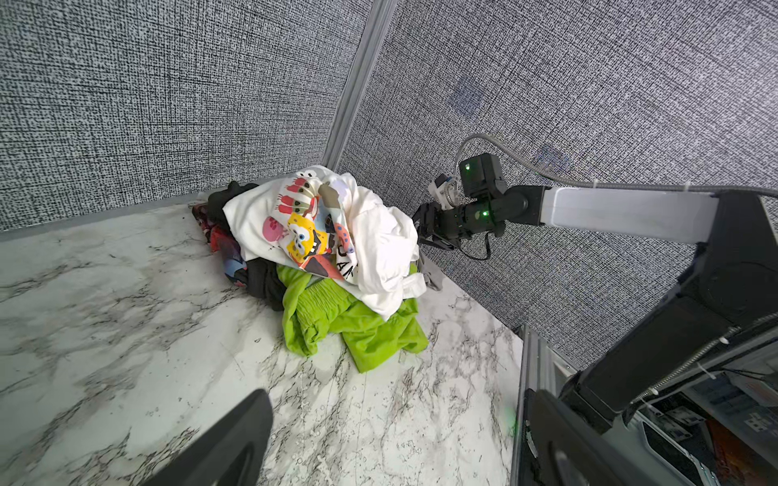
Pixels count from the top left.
Camera distance of the bright green garment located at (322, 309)? Answer in inches. Format: JSON -> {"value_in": 15.6}
The cloth located at (387, 284) is to the right of the end effector, true? Format: JSON -> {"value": false}
Is the bright green garment located on the left relative to the gripper in this image? Format: JSON -> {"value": true}
How far forward until the jaws are level with the cloth located at (387, 284)? Answer in inches. Format: JSON -> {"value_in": 10.7}
